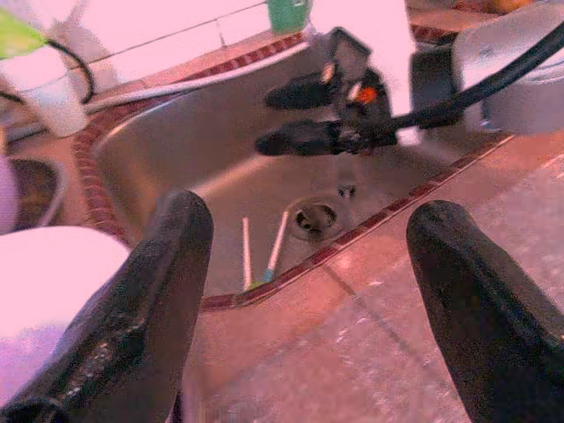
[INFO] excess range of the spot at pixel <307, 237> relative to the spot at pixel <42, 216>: 7.6 inches
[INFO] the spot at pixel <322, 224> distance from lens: 17.3 inches
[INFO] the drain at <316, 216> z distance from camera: 17.8 inches
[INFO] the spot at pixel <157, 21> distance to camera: 17.7 inches
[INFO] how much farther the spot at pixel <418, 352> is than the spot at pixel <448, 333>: 2.5 inches
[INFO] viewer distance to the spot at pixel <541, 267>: 6.4 inches
